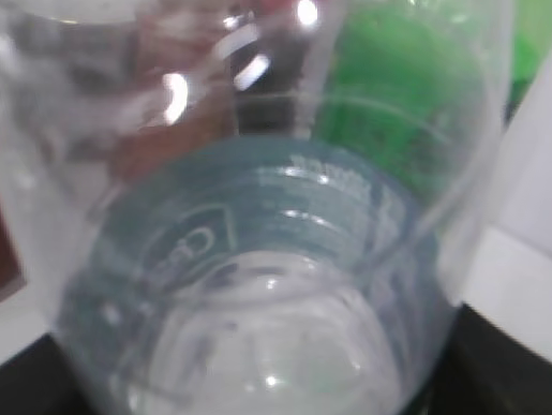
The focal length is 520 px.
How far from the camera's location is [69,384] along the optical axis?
0.240 feet

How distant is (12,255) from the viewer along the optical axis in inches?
8.98

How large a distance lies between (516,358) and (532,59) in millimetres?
262

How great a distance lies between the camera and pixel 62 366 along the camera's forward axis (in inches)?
3.07

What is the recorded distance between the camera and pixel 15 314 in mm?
223

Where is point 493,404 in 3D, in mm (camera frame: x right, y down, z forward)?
(27, 24, 66)

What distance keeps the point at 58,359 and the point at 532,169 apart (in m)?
0.308

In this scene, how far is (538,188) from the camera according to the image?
12.69 inches

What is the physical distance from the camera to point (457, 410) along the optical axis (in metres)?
0.071

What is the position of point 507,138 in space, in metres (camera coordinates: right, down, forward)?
(0.141, -0.042, 0.321)

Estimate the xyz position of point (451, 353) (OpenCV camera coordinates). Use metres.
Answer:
(0.026, 0.022, 0.079)

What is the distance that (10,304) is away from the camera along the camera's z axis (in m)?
0.227

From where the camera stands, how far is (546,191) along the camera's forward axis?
1.051 feet

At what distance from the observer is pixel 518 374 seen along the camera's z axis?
2.90 inches
